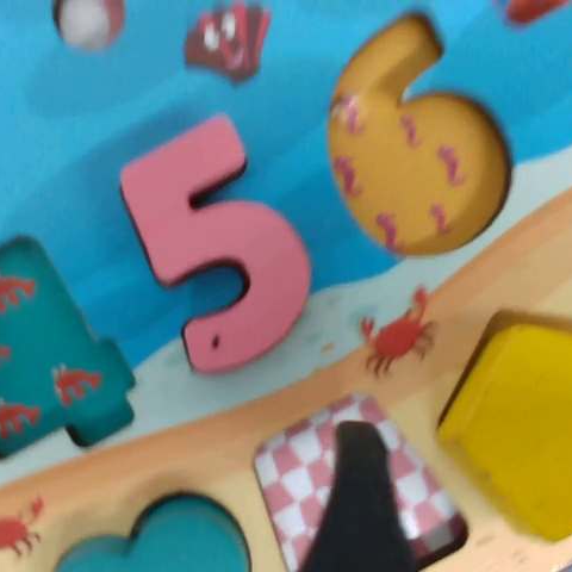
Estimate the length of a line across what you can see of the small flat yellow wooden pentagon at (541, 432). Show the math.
Actual span ≈ 3.7 cm
Edges: (541, 315), (541, 536)
Span in the image = 536 - 315 = 221 px
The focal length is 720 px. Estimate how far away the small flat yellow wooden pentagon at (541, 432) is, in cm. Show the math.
Depth = focal length × actual span / span in the image = 720 × 3.7 / 221 = 12.1 cm
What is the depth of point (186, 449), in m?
0.13
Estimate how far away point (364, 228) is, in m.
0.13
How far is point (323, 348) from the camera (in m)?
0.13
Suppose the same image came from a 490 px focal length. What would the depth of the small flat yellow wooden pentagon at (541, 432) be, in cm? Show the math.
Depth = focal length × actual span / span in the image = 490 × 3.7 / 221 = 8.2 cm
